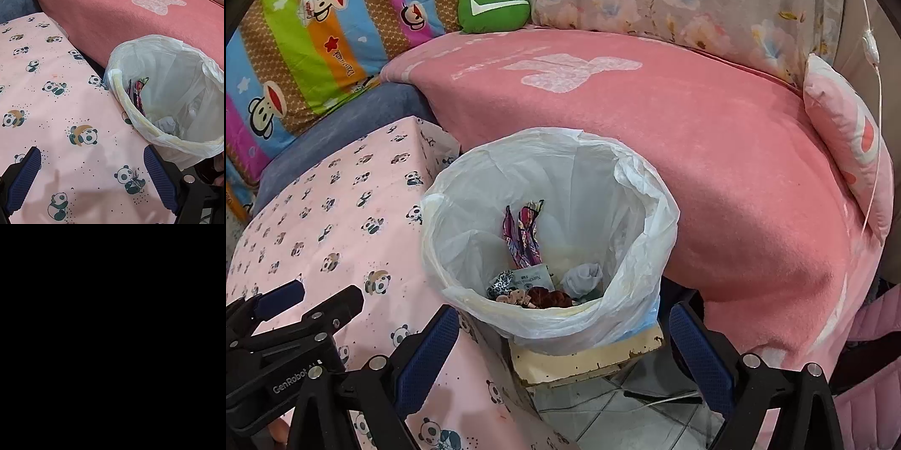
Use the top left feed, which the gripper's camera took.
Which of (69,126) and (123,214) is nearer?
(123,214)

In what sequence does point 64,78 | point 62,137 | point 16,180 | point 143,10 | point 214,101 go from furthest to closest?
point 143,10, point 214,101, point 64,78, point 62,137, point 16,180

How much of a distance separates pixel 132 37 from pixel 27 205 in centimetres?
42.0

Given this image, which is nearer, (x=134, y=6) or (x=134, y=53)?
(x=134, y=53)

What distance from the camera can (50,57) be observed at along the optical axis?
0.267 meters

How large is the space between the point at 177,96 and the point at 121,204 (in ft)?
1.060

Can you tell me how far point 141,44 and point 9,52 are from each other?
0.896ft

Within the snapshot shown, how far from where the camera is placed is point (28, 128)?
18.8 cm

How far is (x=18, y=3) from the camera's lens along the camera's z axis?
1.660 ft

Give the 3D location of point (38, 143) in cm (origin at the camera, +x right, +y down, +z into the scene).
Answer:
(-8.9, 4.0, 17.9)

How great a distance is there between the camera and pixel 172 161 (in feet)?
0.818

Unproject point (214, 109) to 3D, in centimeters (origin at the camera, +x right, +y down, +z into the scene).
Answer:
(22.0, -0.3, 29.1)

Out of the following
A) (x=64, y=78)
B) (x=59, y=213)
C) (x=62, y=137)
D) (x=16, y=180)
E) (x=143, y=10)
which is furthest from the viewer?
(x=143, y=10)

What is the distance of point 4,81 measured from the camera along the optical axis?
0.735 ft

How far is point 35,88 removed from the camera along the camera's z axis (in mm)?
223

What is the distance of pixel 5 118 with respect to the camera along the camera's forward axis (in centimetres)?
18.9

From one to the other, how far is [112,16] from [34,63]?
0.260 m

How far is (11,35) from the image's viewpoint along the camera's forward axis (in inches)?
11.94

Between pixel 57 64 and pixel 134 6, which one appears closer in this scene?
pixel 57 64

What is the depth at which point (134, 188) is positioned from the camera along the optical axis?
0.166 m

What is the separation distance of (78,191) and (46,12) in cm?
68.8

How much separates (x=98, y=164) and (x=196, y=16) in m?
0.525

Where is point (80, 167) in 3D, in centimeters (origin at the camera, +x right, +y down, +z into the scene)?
(-3.5, 6.3, 17.3)
